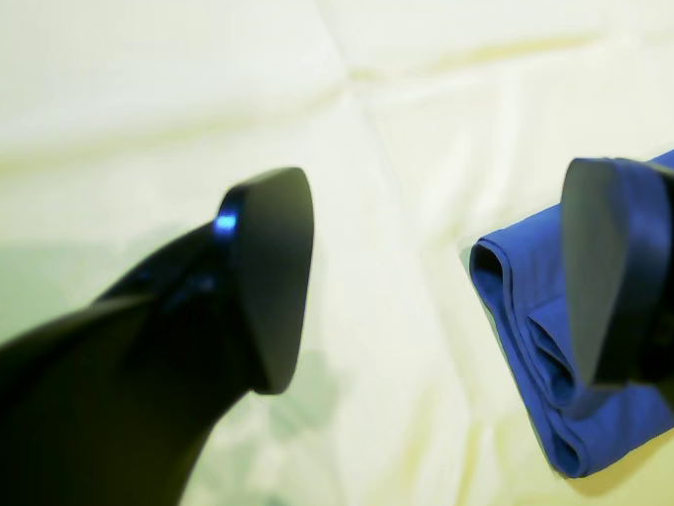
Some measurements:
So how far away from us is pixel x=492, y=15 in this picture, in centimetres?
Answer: Roughly 34.6 centimetres.
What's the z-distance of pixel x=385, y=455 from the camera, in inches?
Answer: I'd estimate 10.9 inches.
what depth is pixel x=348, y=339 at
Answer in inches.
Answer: Estimated at 11.4 inches.
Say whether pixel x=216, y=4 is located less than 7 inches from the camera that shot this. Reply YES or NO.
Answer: NO
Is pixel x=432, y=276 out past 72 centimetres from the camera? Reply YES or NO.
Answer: NO
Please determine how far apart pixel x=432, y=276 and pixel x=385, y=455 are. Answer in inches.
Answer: That's roughly 3.8 inches.
